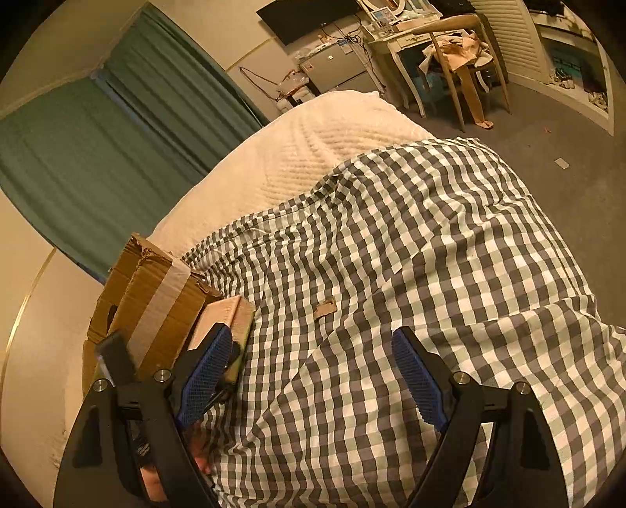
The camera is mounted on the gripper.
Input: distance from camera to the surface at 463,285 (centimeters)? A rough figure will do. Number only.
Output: 15
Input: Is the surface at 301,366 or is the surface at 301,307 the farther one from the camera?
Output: surface at 301,307
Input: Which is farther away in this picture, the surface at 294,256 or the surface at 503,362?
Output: surface at 294,256
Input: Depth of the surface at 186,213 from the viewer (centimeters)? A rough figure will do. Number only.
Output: 52
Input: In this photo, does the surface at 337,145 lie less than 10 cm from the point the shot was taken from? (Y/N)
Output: N
